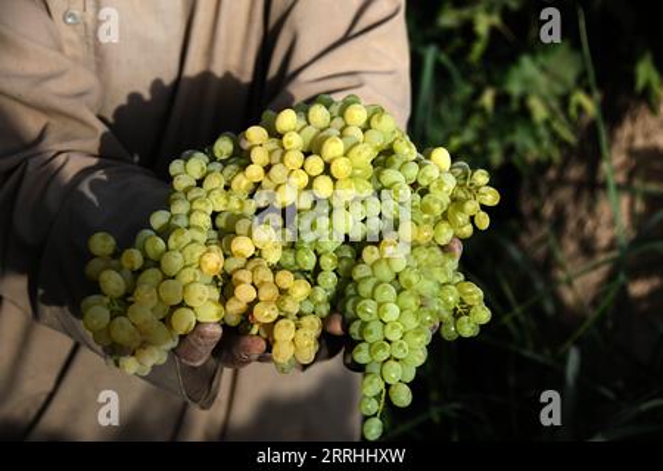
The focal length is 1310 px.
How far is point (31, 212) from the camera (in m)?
0.915
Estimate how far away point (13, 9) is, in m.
0.922
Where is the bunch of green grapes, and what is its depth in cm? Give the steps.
Pixel: (304, 249)
Opposite edges: (92, 275), (486, 222)
Span in the image = √((486 - 92)² + (275 - 222)²) = 398 px
Real span ≈ 25.0 cm
Distance from the camera = focal length × real span / span in the image = 1310 × 25.0 / 398 = 82.3 cm
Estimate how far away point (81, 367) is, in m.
1.018
